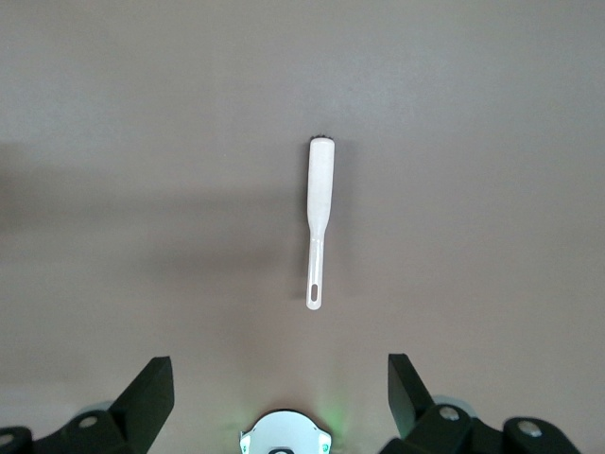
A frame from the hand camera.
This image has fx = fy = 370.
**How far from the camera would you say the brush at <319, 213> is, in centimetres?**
60.3 centimetres.

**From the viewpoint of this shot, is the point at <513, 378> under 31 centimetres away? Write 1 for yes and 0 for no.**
0

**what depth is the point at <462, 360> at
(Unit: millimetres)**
718 millimetres.

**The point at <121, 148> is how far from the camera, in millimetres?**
624 millimetres.

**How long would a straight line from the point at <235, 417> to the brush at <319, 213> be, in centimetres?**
48.1 centimetres.

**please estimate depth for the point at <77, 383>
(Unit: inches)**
29.4 inches.

